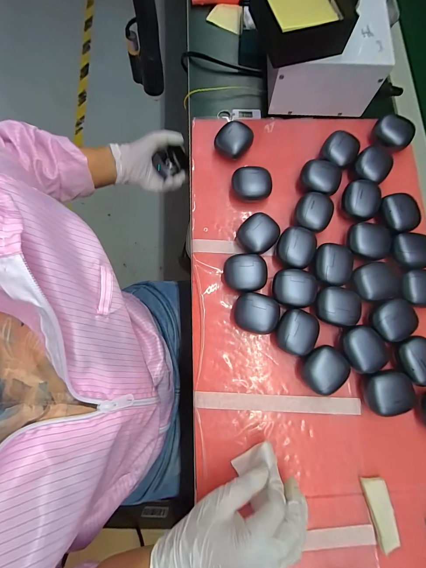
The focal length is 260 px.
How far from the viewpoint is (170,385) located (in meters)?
0.40

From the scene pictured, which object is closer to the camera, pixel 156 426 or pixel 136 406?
pixel 136 406

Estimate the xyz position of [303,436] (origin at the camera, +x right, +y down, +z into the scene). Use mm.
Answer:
(111, 187, 316)

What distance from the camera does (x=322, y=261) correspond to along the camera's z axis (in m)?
0.34

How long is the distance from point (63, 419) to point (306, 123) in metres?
0.50

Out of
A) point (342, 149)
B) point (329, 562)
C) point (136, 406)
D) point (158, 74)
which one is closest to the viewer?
point (136, 406)

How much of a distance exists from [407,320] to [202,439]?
299 mm

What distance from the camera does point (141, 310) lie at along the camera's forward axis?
0.40 metres

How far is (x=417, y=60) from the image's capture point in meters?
1.13

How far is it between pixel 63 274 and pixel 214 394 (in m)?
0.23

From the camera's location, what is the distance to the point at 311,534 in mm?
294

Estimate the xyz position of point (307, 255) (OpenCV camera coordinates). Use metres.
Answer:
(0.127, -0.038, 0.345)

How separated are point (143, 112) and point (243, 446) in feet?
7.32

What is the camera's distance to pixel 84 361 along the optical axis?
21.9 centimetres

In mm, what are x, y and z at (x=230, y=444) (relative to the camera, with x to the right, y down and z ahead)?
(21, 197, 315)

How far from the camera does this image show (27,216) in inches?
7.65

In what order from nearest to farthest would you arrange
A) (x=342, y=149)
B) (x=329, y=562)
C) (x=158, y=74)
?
(x=329, y=562) < (x=342, y=149) < (x=158, y=74)

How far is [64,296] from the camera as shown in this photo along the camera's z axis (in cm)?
20.8

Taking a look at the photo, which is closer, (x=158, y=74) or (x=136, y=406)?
(x=136, y=406)

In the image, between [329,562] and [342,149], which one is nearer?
[329,562]

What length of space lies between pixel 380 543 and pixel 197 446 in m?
0.23

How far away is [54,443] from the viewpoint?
0.20 metres

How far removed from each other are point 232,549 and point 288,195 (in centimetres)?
40.9
